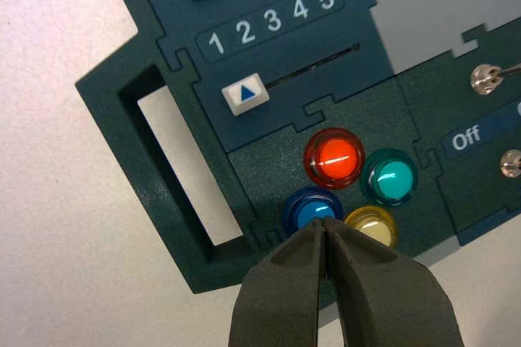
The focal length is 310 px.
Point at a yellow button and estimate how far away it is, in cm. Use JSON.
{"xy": [371, 223], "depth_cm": 16.8}
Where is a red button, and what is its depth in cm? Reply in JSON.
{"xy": [331, 156], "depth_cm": 15.9}
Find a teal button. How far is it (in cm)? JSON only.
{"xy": [391, 178], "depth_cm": 16.6}
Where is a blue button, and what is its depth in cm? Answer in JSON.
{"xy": [312, 210], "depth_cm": 16.0}
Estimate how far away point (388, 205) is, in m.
0.173
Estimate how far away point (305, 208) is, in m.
0.160
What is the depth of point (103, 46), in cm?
22.1
